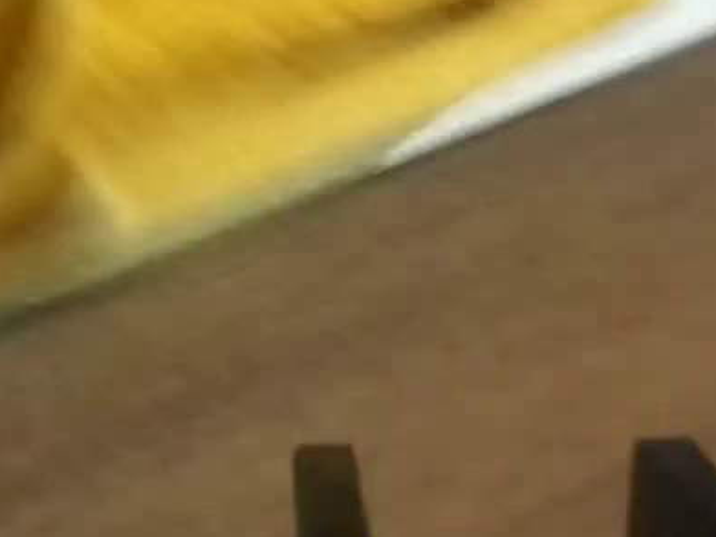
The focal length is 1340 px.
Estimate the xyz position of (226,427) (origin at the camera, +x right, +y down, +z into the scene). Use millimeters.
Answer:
(-24, 29, 242)

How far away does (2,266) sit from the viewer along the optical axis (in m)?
0.21

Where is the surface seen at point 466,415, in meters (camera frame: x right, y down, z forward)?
(0.021, 0.029, 0.264)

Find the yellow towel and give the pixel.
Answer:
(198, 74)

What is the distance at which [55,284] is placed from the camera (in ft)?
0.73

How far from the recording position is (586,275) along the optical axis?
10.83 inches

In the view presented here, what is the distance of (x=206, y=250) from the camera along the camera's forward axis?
240 millimetres

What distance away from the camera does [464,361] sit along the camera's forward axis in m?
0.26

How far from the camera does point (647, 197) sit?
0.28m

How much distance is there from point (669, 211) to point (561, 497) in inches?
2.49

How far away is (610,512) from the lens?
0.920 ft

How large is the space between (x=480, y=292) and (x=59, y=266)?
0.09 metres

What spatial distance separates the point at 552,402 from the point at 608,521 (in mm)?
30

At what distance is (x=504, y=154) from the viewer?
26.5 centimetres
